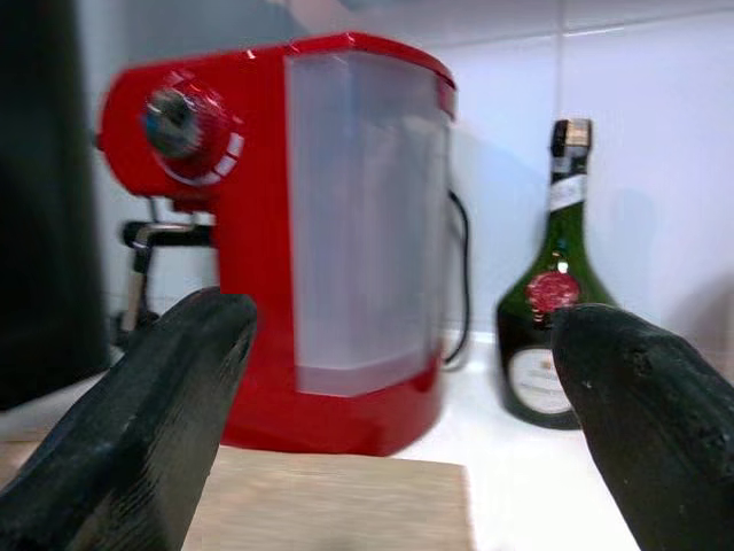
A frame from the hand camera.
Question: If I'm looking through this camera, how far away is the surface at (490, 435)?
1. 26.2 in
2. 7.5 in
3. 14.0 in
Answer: 3

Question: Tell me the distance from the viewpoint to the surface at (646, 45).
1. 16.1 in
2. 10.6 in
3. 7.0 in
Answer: 1

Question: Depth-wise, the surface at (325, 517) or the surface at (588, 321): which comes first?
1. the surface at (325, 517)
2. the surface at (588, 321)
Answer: 2

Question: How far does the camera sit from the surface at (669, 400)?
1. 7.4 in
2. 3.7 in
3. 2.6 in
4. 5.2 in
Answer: 3

